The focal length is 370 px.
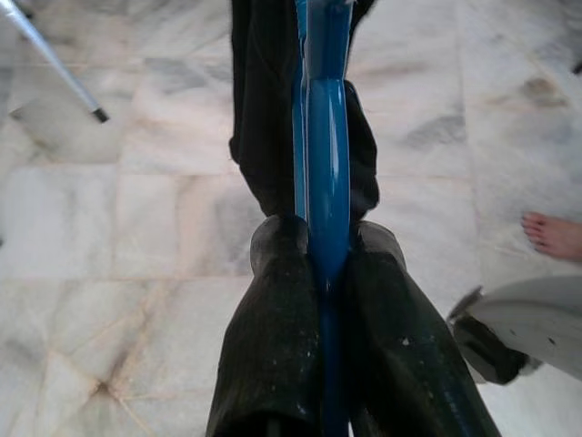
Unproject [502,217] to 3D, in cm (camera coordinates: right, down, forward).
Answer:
(48.4, -0.3, 85.2)

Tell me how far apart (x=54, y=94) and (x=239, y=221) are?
0.612 meters

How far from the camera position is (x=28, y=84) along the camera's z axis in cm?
96.8

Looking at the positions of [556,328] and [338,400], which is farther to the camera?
[556,328]

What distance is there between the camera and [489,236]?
2.742ft

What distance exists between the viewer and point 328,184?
0.080 meters

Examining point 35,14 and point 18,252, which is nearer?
point 18,252

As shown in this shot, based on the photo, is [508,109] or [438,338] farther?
[508,109]

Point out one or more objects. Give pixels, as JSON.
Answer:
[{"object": "blue hanger", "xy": [326, 136]}]

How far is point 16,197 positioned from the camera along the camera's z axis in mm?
865

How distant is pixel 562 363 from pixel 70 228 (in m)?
0.913

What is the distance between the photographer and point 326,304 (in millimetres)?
75

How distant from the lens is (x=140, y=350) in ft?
2.464

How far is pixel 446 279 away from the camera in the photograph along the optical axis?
0.801 meters

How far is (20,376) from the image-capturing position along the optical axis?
0.737 meters

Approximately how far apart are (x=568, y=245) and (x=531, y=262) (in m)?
0.084

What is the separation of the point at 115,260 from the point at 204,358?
0.294m

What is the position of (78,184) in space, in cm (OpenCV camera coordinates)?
(-51.2, -8.1, 87.4)
